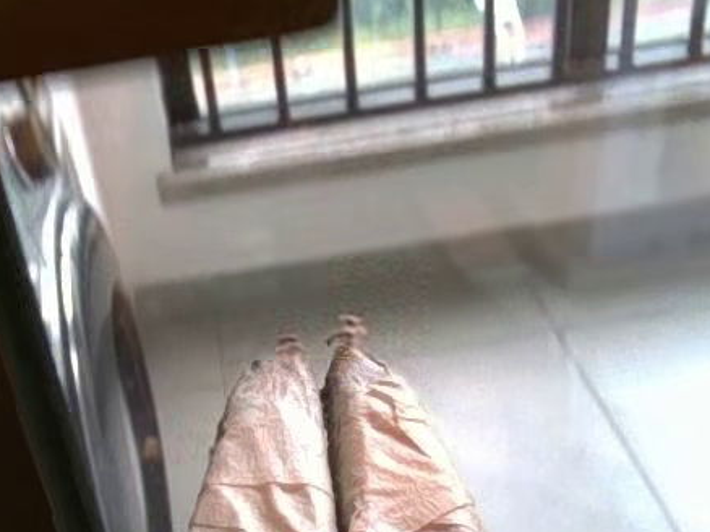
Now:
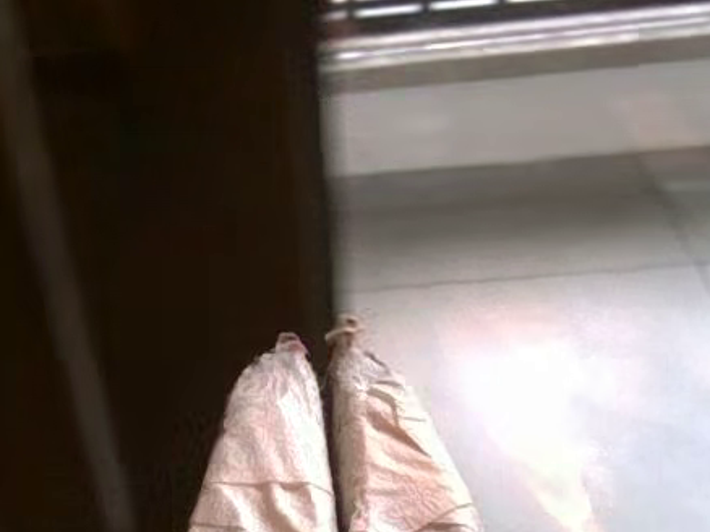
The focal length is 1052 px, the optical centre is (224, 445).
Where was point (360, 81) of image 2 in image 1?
[229, 185]
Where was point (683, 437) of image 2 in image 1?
[553, 494]
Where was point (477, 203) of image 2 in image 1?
[350, 290]
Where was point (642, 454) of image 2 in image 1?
[517, 514]
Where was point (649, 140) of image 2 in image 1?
[502, 220]
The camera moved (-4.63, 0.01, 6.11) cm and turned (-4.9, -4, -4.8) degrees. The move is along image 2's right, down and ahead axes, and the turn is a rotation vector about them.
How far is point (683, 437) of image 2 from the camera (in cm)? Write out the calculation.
Match in image 1: (553, 494)
Lens distortion: small
With the camera's turn undone = (553, 494) rotated by (4.9, 4, 4.8) degrees = (633, 435)
Parallax in x = 633 − 683 = -50 px
Pixels from centre = 633 − 224 = 409 px
Depth = (focal length × move right − pixels from centre × move ahead) ÷ parallax = (1052 × (-4.63) − 409 × 6.11) ÷ (-50) = (-4870.76 − 2498.99) ÷ (-50) = -7369.75 ÷ (-50) = 147.4 cm
